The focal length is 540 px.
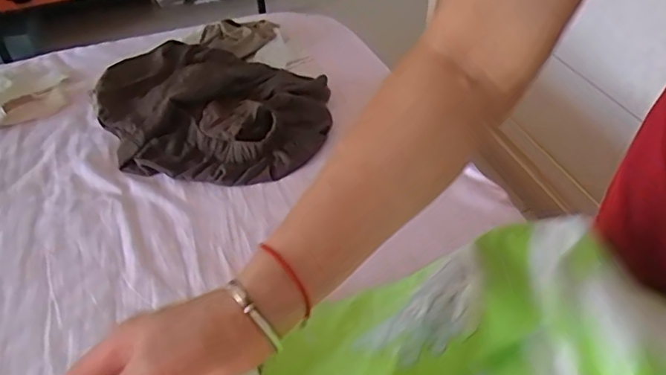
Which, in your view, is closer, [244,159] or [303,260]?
[303,260]

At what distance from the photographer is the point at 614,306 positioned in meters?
0.354

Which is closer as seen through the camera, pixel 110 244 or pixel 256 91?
pixel 110 244

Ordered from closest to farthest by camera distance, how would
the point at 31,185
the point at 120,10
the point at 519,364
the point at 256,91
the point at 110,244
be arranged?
1. the point at 519,364
2. the point at 110,244
3. the point at 31,185
4. the point at 256,91
5. the point at 120,10

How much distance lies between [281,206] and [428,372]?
1.256ft

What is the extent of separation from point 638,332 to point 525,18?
8.19 inches

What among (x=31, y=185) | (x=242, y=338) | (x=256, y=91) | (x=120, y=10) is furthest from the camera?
(x=120, y=10)

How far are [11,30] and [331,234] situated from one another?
1802 millimetres

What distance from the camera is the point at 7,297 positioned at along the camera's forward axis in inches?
24.17

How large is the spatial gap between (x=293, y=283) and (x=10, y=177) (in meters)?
0.634

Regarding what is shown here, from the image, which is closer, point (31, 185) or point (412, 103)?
point (412, 103)

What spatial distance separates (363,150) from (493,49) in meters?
0.100

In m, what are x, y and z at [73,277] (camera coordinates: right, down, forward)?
(-0.310, 0.108, 0.641)

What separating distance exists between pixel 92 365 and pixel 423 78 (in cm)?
26.8

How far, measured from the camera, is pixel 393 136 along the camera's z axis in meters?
0.334

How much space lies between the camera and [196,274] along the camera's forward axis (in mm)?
654

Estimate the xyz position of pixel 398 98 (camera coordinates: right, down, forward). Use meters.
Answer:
(0.042, -0.057, 0.343)

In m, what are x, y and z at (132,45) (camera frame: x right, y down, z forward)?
(-0.380, -0.270, 1.019)

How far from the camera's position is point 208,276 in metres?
0.658

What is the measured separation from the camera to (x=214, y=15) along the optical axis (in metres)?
2.317

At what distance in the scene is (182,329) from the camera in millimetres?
307

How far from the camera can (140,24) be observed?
2.054 meters

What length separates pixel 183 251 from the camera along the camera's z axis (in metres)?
0.682
